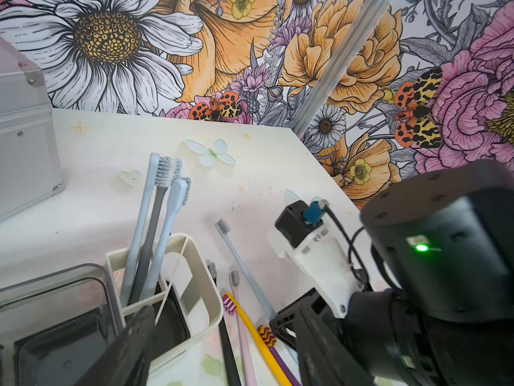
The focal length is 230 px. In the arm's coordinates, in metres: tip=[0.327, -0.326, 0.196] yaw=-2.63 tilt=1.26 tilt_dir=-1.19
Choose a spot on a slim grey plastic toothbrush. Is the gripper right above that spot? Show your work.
Slim grey plastic toothbrush: at (147, 248)
Going straight down, the gripper lands at: (159, 379)
Offset right in the image: about -0.040 m
Offset up in the image: about 0.066 m
Image right, in the arm's axes = (cos(yaw), sin(yaw)) = (cos(-2.63), sin(-2.63)) = (-0.872, -0.490)
Image up, in the arm's axes = (-sin(yaw), cos(yaw)) = (0.490, -0.872)
Move = offset right * image right + offset up * image up = -0.040 * (-0.872, -0.490) + 0.066 * (0.490, -0.872) = (0.067, -0.038) m
Target = tip + move = (0.327, -0.326) + (0.067, -0.038) = (0.394, -0.364) m
Length of the move = sqrt(0.067^2 + (-0.038)^2) = 0.077 m
Lined up (within 0.02 m)? 0.077 >= 0.02, so no
